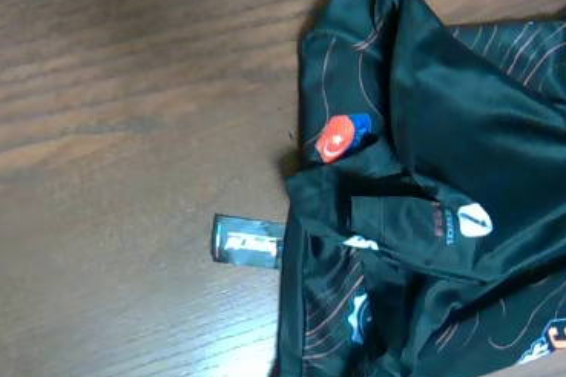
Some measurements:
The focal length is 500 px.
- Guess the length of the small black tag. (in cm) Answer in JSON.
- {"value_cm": 4.5}
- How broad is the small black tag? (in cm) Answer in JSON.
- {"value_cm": 3.0}
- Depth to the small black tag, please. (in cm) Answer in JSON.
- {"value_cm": 32.5}
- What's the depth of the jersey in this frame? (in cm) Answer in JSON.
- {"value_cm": 30.1}
